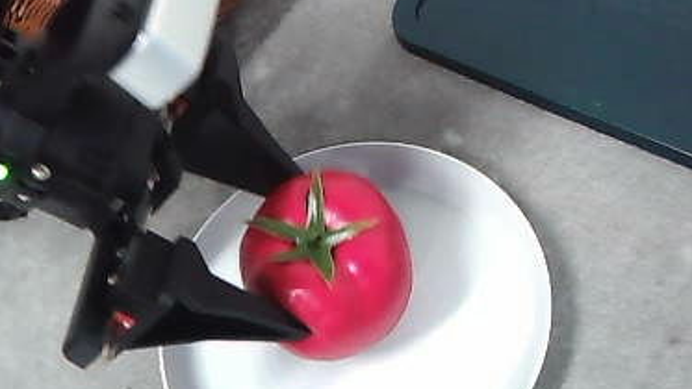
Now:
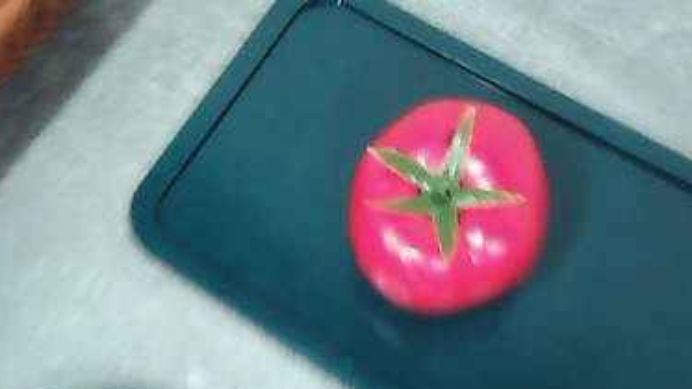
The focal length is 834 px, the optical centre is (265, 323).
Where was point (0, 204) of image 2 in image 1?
[285, 31]
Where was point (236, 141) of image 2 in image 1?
out of view
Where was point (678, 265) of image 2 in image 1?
out of view
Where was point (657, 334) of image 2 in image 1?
out of view
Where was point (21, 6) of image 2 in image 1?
out of view
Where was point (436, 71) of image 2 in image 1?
out of view
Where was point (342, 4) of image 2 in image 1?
out of view
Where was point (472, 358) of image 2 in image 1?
out of view
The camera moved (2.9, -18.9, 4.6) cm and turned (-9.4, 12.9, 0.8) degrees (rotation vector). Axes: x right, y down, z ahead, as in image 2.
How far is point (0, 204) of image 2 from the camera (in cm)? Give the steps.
Same point in image 1: (285, 31)
Lens distortion: small
With the camera's turn undone = (285, 31) rotated by (9.4, -12.9, -0.8) degrees = (83, -142)
Shift in y = -142 - 204 = -346 px
Pixels from centre = -142 - 323 = -465 px
Depth = (focal length × move down - pixels from centre × move ahead) / shift = (834 × (-18.9) - (-465) × 4.6) / (-346) = (-15762.6 - (-2139)) / (-346) = -13623.6 / (-346) = 39.4 cm
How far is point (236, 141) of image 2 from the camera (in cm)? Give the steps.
Same point in image 1: out of view, so can't triangulate
Depth by eye ≈ 38.5 cm
